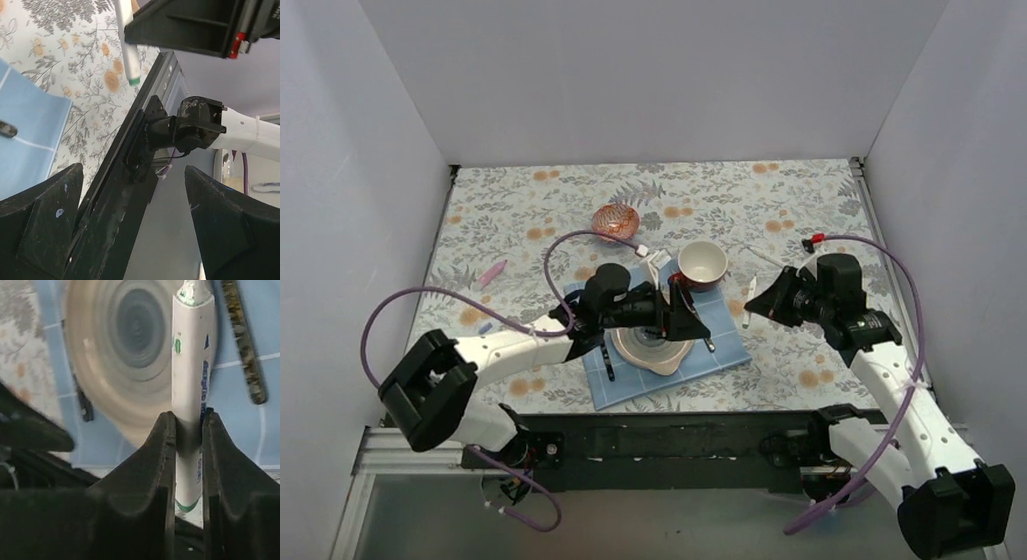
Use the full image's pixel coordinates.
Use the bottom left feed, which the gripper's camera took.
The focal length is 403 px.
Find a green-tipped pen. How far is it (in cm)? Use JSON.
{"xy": [194, 338], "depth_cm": 12.4}
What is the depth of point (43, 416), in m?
0.235
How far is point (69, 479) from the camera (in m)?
0.503
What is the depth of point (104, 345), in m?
0.399
